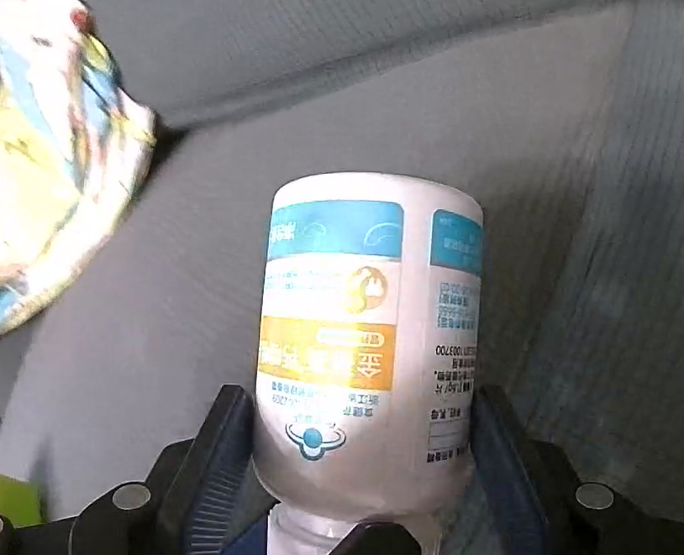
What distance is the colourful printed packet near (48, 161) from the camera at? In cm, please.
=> 61.5 centimetres, roughly.
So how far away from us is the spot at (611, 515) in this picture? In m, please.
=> About 0.070 metres from the camera.
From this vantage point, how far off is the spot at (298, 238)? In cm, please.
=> Roughly 10.7 centimetres.
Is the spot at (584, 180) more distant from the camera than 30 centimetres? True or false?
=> false
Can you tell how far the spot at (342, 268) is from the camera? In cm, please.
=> It's roughly 10.2 centimetres from the lens.
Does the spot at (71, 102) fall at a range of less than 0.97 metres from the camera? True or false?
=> true
